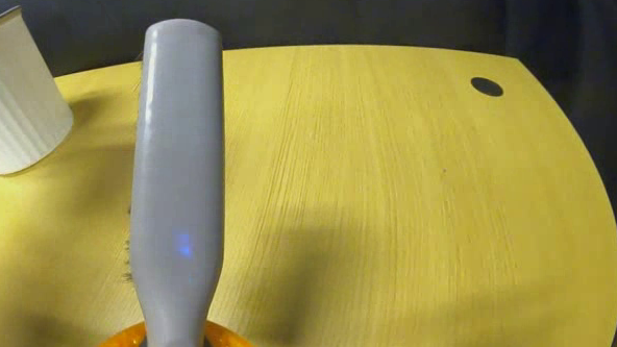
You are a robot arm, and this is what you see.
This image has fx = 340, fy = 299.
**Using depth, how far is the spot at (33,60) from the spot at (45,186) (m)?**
Approximately 0.140 m

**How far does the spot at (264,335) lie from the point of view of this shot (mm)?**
Approximately 153 mm

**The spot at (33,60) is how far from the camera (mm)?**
Approximately 228 mm

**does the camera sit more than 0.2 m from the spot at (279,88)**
Yes

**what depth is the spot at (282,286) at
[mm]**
Approximately 175 mm

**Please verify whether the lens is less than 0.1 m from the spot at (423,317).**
No

